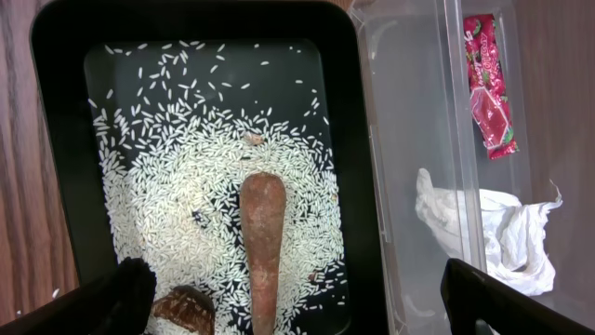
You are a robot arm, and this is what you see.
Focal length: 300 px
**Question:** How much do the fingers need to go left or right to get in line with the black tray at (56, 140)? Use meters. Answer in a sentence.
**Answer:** The TCP must translate sideways to align with the black tray at (56, 140), by 0.137 meters left.

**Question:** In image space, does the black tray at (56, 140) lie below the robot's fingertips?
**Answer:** No.

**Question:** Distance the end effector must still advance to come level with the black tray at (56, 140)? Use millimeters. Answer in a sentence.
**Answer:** To be level with the black tray at (56, 140), the gripper must still advance 89 millimeters.

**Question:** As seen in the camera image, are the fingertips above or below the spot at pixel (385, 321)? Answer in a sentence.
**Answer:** In the camera image, the fingertips are above the spot at pixel (385, 321).

